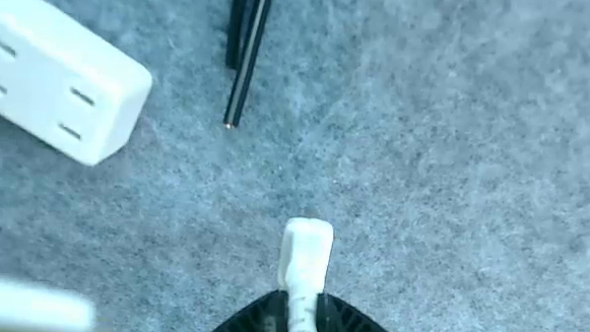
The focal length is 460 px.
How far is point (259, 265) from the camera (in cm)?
16.4
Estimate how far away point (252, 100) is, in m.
0.145
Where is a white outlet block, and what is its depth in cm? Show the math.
Location: (60, 82)
Endpoints: (22, 128), (84, 26)
Apparent size = sqrt((84 - 22)**2 + (128 - 26)**2) = 119 px
Physical size ~ 3.4 cm
Depth = focal length * physical size / apparent size = 460 * 3.4 / 119 = 13.1 cm
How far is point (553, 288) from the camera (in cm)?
17.1
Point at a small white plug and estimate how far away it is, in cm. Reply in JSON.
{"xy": [305, 260], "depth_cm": 13.9}
